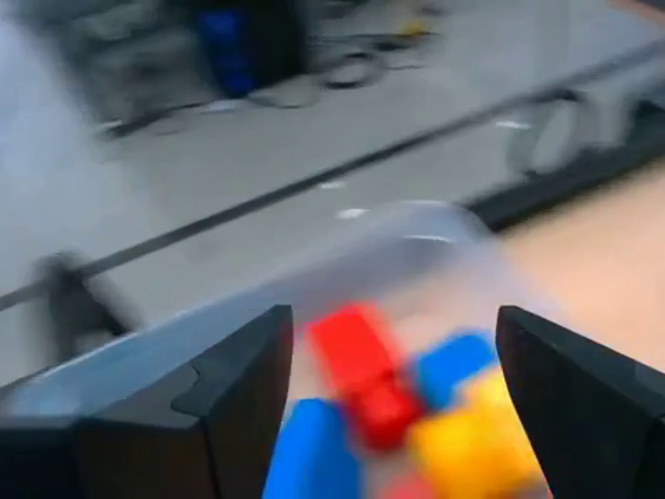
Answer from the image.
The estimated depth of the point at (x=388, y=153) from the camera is 5.6 feet.
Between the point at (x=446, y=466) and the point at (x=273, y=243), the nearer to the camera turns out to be the point at (x=446, y=466).
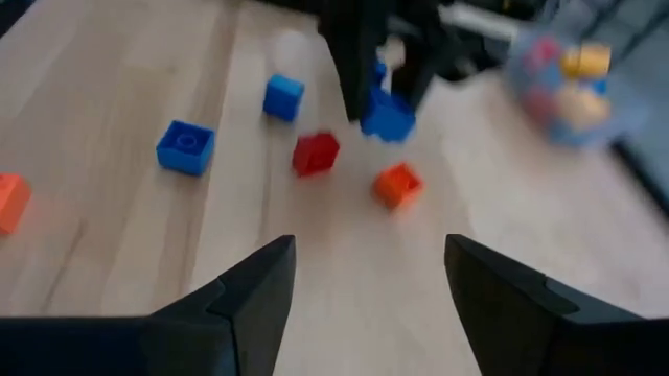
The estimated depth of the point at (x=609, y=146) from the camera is 1.6 feet.
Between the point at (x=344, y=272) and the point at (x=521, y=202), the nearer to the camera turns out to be the point at (x=344, y=272).
